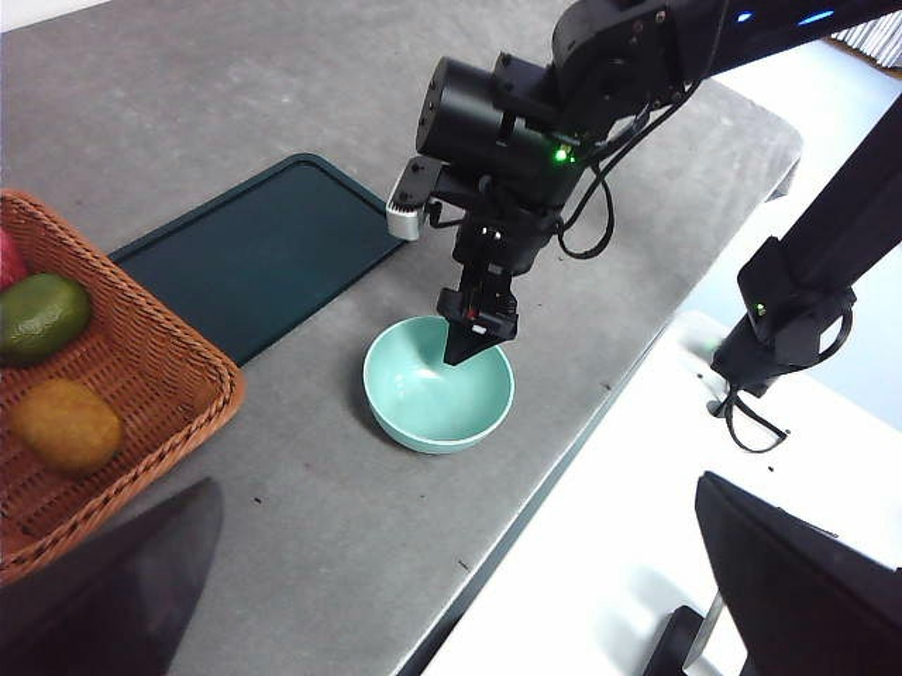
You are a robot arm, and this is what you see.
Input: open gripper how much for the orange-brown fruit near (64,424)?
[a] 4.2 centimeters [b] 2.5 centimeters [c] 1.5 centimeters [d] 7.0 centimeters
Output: [d] 7.0 centimeters
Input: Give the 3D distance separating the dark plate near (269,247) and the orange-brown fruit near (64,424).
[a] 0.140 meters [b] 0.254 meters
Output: [b] 0.254 meters
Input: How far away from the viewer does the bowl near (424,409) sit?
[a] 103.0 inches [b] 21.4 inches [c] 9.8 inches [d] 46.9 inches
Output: [b] 21.4 inches
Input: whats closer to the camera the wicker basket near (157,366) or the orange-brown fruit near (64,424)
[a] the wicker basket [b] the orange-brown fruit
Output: [b] the orange-brown fruit
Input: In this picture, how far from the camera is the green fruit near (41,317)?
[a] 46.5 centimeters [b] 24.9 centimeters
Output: [a] 46.5 centimeters
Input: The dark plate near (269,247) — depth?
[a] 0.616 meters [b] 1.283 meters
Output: [a] 0.616 meters
